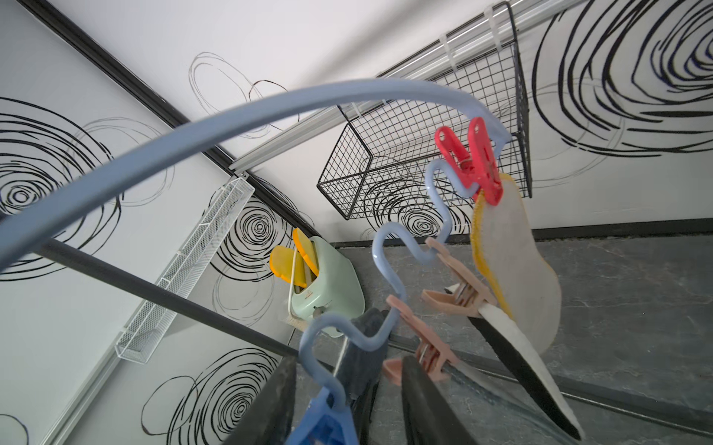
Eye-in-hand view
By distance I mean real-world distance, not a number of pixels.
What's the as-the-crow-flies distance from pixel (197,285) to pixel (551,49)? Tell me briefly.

The distance from pixel (197,285) to pixel (551,49) is 853 millimeters.

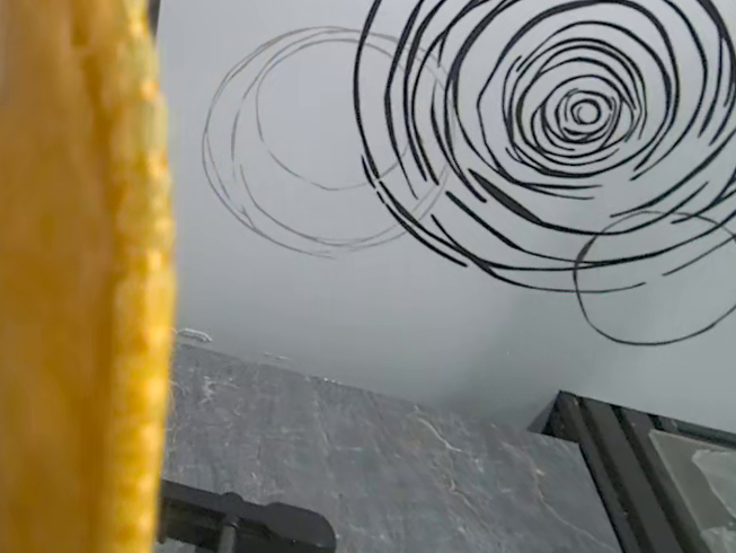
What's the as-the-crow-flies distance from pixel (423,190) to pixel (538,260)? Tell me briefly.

The distance from pixel (423,190) to pixel (538,260) is 108 millimeters.

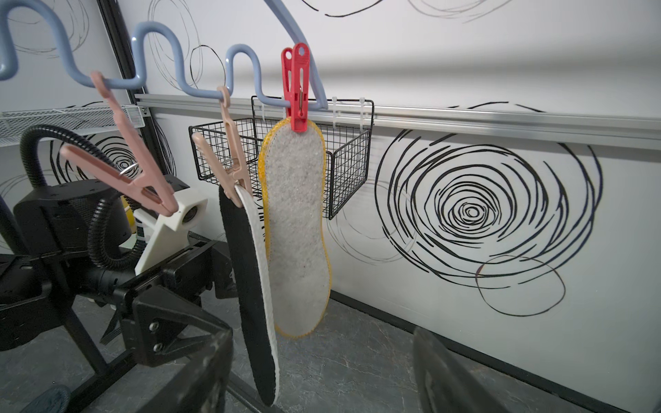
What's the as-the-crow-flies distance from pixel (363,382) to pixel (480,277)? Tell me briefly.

The distance from pixel (363,382) to pixel (480,277) is 277 millimeters.

